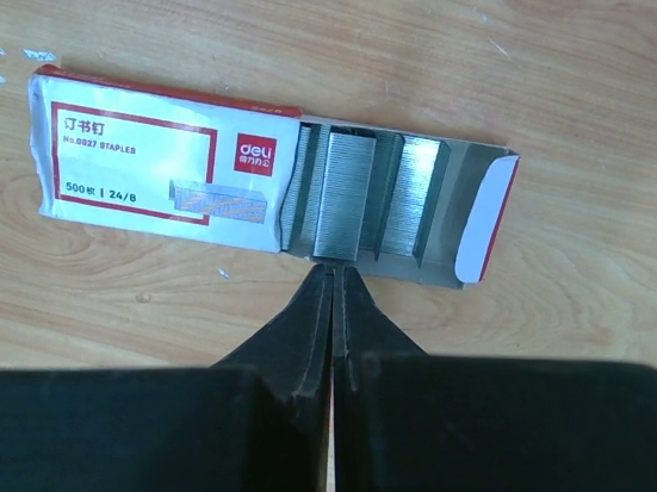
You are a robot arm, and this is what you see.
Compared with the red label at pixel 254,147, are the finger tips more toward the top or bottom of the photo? bottom
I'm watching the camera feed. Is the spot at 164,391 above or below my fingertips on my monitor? below
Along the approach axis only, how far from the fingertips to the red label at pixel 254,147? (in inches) 0.7
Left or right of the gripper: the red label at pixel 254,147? left
